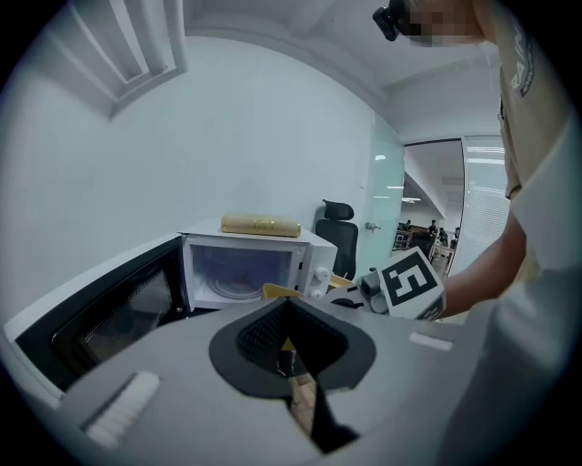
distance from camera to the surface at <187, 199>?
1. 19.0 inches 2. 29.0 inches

2

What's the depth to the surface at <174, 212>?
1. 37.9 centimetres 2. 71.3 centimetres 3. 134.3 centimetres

2

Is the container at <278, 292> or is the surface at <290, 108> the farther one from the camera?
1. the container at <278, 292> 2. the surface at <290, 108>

2

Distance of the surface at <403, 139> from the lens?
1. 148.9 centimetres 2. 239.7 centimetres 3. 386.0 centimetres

1

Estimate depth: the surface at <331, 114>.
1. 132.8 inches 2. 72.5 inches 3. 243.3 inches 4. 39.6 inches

4

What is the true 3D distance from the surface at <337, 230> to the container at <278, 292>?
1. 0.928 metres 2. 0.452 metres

1

